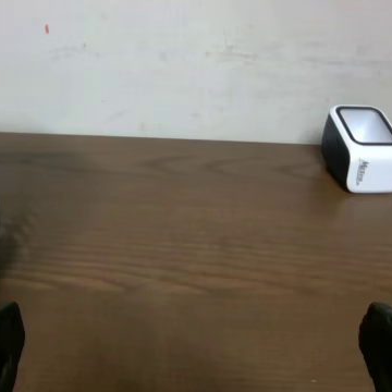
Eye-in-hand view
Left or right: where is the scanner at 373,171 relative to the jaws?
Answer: right
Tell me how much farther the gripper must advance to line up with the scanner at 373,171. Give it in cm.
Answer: 35.6
